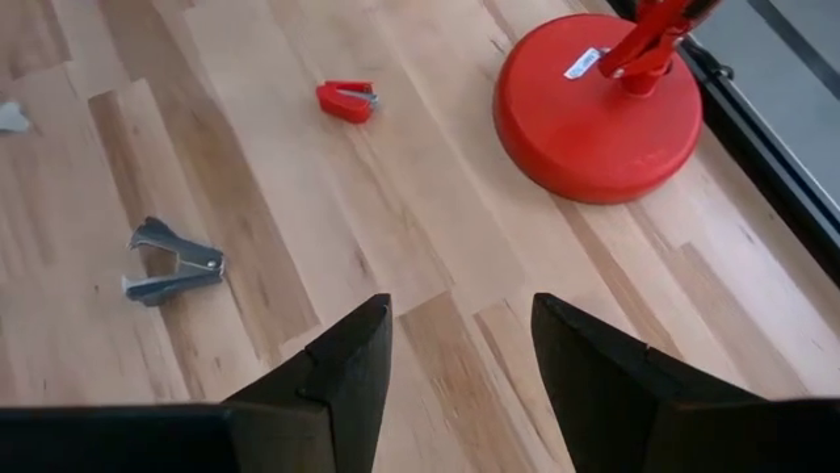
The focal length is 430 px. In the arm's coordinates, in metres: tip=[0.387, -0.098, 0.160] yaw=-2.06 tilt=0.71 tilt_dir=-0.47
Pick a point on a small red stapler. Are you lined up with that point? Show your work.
Small red stapler: pixel (345, 101)
Where the gripper would land, going straight down: (449, 358)
Gap right in the picture ≈ -0.072 m
Gap up in the picture ≈ 0.174 m
Picture right, in the arm's axes = (cos(yaw), sin(yaw)) = (cos(-2.06), sin(-2.06)) = (-0.470, -0.883)
Picture up, in the arm's axes = (-sin(yaw), cos(yaw)) = (0.883, -0.470)
Move = gap right × picture right + gap up × picture up = -0.072 × (-0.470, -0.883) + 0.174 × (0.883, -0.470) = (0.187, -0.018) m
Goal = tip + move = (0.387, -0.098) + (0.187, -0.018) = (0.574, -0.116) m
Length of the move = √(0.187² + (-0.018)²) = 0.188 m
Lined up (within 0.02 m)? 0.188 ≥ 0.02, so no
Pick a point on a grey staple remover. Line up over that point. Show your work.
Grey staple remover: pixel (194, 255)
Where the gripper would land, going straight down: (449, 358)
Gap right in the picture ≈ -0.160 m
Gap up in the picture ≈ 0.059 m
Picture right, in the arm's axes = (cos(yaw), sin(yaw)) = (cos(-2.06), sin(-2.06)) = (-0.470, -0.883)
Picture up, in the arm's axes = (-sin(yaw), cos(yaw)) = (0.883, -0.470)
Move = gap right × picture right + gap up × picture up = -0.160 × (-0.470, -0.883) + 0.059 × (0.883, -0.470) = (0.127, 0.114) m
Goal = tip + move = (0.387, -0.098) + (0.127, 0.114) = (0.514, 0.016) m
Length of the move = √(0.127² + 0.114²) = 0.171 m
Already lined up (within 0.02 m)? 0.171 ≥ 0.02, so no
